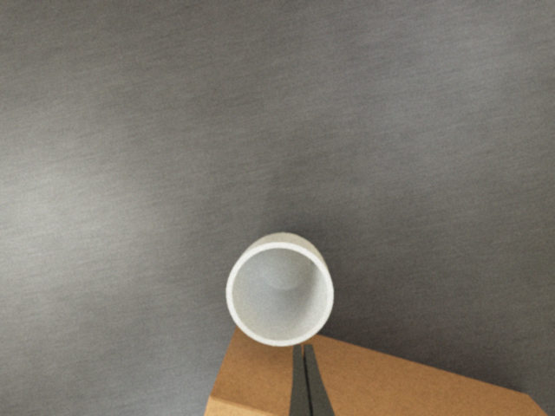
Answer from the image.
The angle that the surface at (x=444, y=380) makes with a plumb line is 0 deg.
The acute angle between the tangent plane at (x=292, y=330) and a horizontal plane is 89 deg.
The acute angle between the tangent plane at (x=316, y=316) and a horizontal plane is 89 deg.
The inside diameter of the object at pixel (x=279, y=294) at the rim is 45 mm.
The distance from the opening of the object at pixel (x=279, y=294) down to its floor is 57 mm.
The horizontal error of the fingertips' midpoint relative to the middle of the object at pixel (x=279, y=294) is 12 mm.
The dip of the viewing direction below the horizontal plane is 83 deg.
